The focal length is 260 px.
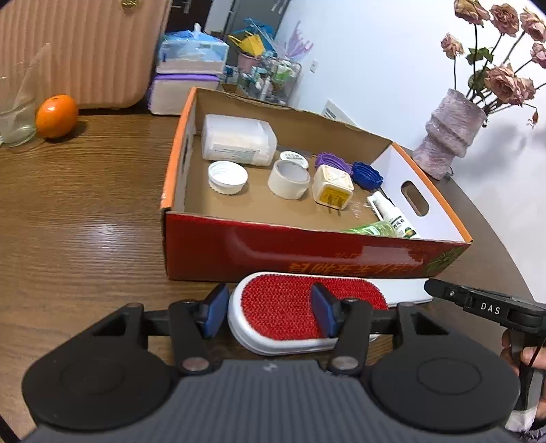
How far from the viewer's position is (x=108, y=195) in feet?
0.675

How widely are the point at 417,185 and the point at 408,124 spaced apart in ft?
2.378

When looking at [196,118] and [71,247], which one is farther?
[196,118]

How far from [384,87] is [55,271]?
4.174 ft

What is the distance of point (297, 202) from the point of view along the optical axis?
0.286 metres

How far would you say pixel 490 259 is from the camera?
0.398 meters

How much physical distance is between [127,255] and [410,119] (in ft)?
3.463

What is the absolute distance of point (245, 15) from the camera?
77.59 inches

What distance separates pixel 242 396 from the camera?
47mm

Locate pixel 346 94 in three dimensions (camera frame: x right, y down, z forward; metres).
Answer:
(0.404, -0.735, 1.227)

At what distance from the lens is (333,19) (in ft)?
4.160

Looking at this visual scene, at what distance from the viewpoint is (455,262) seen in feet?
1.078

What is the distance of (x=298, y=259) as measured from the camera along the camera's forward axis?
0.181m

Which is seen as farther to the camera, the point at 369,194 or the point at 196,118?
the point at 369,194

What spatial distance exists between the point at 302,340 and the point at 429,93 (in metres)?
1.022

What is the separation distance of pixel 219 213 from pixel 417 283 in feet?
0.701

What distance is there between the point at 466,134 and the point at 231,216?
23.81 inches

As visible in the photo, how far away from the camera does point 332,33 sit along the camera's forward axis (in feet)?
4.254

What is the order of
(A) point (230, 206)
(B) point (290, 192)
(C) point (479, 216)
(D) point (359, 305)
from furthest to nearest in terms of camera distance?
1. (C) point (479, 216)
2. (B) point (290, 192)
3. (A) point (230, 206)
4. (D) point (359, 305)

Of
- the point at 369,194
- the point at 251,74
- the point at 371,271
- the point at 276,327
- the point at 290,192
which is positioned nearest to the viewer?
the point at 276,327

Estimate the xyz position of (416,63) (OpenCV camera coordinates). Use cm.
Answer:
(59.9, -68.4, 77.3)

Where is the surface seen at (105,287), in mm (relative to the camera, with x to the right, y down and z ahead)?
(-120, 43, 151)

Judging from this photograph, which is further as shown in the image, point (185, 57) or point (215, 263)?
point (185, 57)
